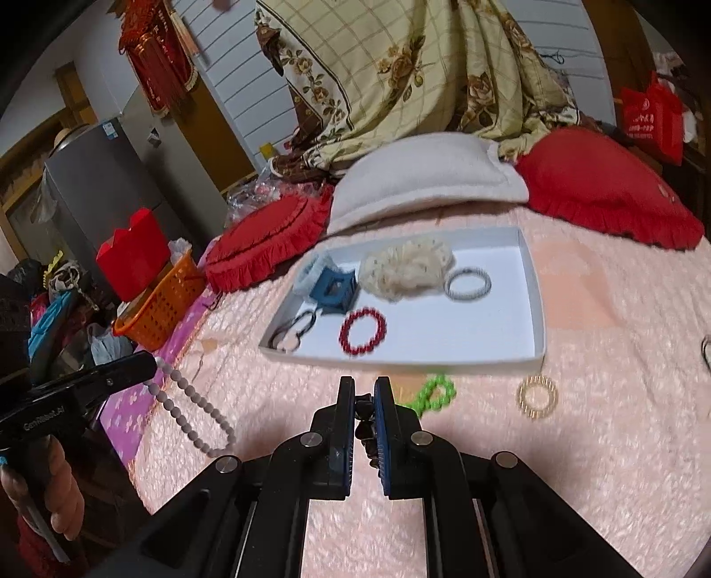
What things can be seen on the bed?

The bed holds a shallow white box, several bracelets and hair accessories, red and white pillows, and a patterned cloth.

Range to the point at [349, 306]? In mm, please.

About 374 millimetres.

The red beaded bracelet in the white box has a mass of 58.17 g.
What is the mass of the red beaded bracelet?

The red beaded bracelet has a mass of 58.17 g.

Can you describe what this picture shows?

A black gripper reaches over a pink bedspread toward a shallow tray of bracelets and hair accessories, with pillows behind it and a cluttered room around the bed.

For this image, determine the depth of the orange basket at [155, 307]. In mm, please.

About 552 millimetres.

Say the depth of the point at [341, 86]. In mm, please.

About 769 millimetres.

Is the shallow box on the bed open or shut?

The shallow box is open at the top.

